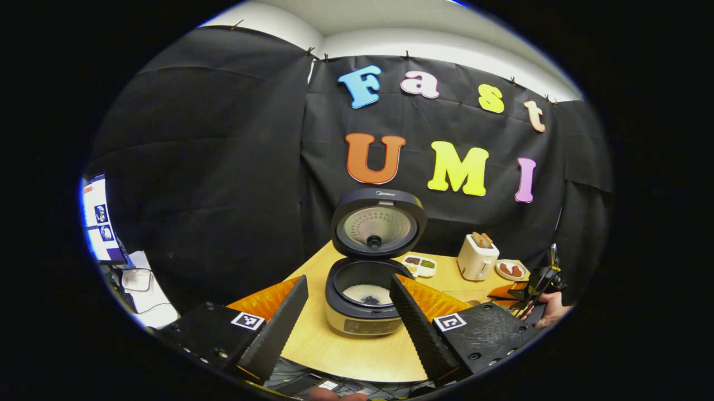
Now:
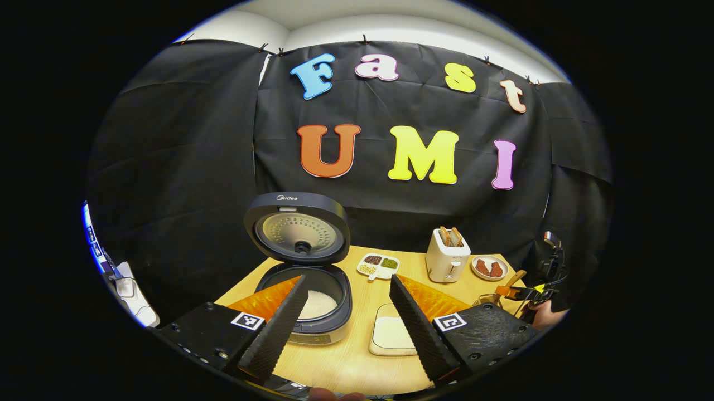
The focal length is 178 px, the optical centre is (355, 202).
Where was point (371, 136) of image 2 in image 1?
[414, 149]
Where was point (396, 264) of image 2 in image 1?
[433, 264]
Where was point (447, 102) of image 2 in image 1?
[480, 121]
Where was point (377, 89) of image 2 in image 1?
[420, 105]
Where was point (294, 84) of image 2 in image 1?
[342, 92]
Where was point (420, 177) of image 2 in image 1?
[455, 188]
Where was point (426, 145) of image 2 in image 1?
[461, 159]
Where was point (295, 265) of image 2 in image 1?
[358, 260]
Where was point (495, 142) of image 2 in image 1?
[519, 160]
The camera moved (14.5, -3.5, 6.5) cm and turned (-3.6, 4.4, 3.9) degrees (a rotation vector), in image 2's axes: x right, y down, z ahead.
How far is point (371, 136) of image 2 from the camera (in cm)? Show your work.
Match in image 1: (414, 149)
Lens distortion: too large to triangulate
Depth ≈ 78.1 cm
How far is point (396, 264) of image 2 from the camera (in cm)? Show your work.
Match in image 1: (433, 264)
Lens distortion: too large to triangulate
Depth ≈ 66.6 cm
